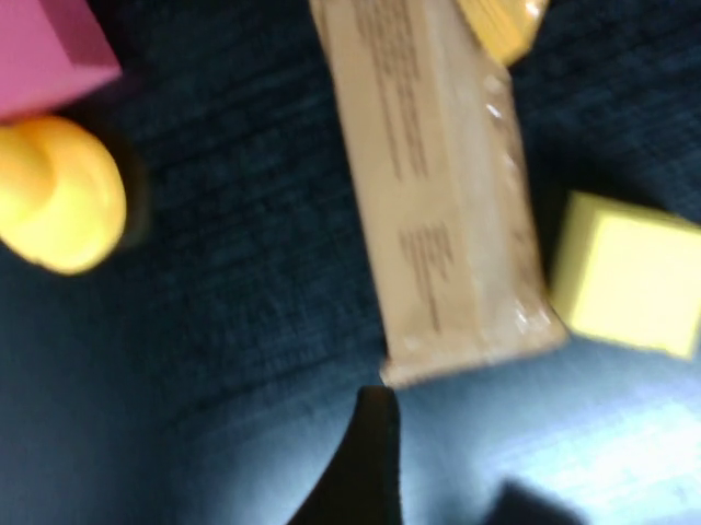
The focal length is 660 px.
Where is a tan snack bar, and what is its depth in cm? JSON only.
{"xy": [438, 186], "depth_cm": 20.1}
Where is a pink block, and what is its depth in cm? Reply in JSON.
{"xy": [45, 49], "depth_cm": 18.8}
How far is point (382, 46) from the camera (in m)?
0.193
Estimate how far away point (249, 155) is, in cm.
21.9
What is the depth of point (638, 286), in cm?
18.5
